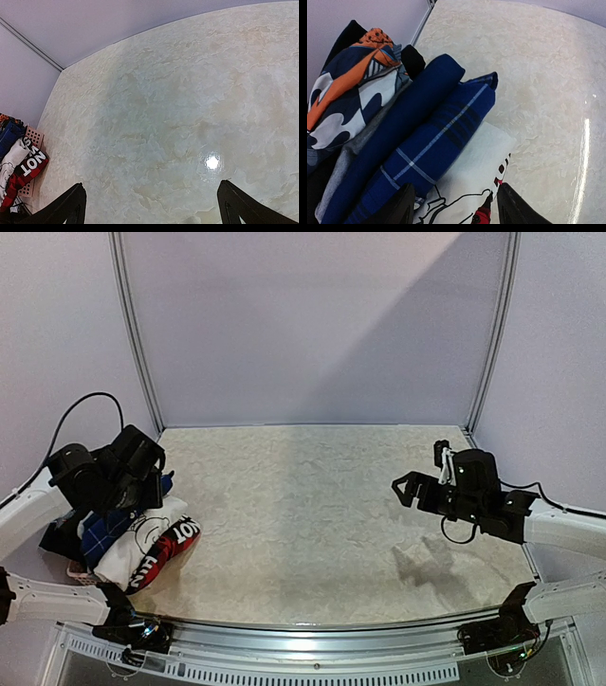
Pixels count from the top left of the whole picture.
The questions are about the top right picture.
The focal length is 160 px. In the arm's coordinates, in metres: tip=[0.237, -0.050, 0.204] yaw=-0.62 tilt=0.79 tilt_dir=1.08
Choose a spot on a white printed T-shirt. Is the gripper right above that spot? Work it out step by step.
White printed T-shirt: pixel (470, 172)
Where the gripper would land: (462, 183)
Error right in the picture ≈ 0.007 m
Error up in the picture ≈ 0.011 m
Picture right, in the arm's axes = (cos(yaw), sin(yaw)) = (cos(-0.62), sin(-0.62)) = (0.814, -0.581)
Picture up, in the arm's axes = (-sin(yaw), cos(yaw)) = (0.581, 0.814)
Move = error right · picture right + error up · picture up = 0.007 · (0.814, -0.581) + 0.011 · (0.581, 0.814) = (0.012, 0.005) m
New position = tip + move = (0.237, -0.050) + (0.012, 0.005) = (0.249, -0.045) m
Distance to move = √(0.012² + 0.005²) = 0.013 m
Lined up (within 0.02 m)? 0.013 < 0.02, so yes
